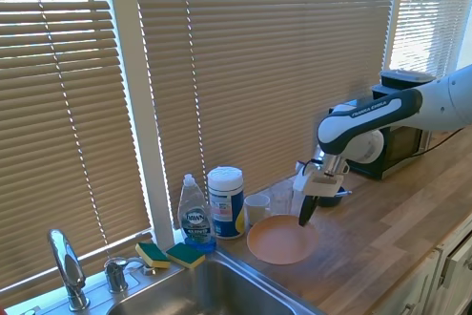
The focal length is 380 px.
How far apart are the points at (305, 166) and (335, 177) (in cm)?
13.9
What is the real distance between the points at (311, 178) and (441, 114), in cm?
34.7
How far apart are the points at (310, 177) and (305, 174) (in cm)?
1.5
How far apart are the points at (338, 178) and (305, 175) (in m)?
0.164
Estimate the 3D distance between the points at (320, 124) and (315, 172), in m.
0.136
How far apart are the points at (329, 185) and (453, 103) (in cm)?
41.4
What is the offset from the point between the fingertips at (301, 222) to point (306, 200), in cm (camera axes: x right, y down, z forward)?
0.9, -6.2, -3.3
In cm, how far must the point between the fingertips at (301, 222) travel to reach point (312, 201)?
7.3
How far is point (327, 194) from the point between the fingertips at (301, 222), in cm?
11.0
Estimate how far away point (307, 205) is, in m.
1.065
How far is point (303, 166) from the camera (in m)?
0.972
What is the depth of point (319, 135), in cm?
89.3
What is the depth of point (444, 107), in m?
0.733
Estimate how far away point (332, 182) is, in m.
1.089
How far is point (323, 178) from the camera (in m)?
1.043
